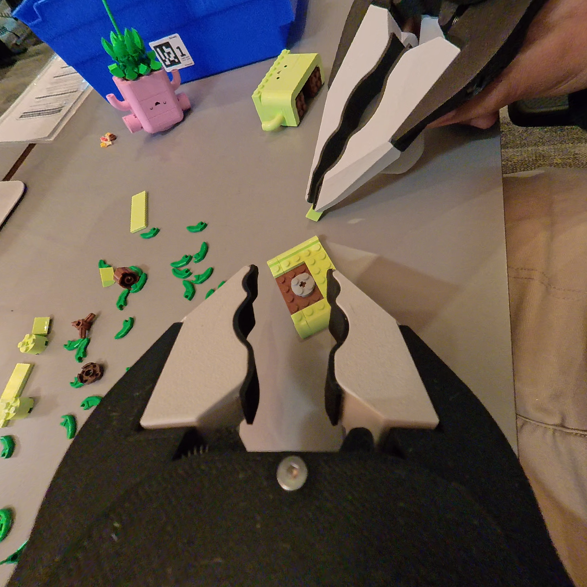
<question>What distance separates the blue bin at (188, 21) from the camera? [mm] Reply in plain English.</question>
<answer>Looks like 279mm.</answer>
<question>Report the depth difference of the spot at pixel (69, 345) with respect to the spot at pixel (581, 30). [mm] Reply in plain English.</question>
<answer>Depth difference is 99mm.</answer>
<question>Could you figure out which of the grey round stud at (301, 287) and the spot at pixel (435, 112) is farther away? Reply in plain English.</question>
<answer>I think the grey round stud at (301, 287).</answer>
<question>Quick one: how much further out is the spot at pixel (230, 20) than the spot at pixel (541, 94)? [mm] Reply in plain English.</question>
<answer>by 133mm</answer>
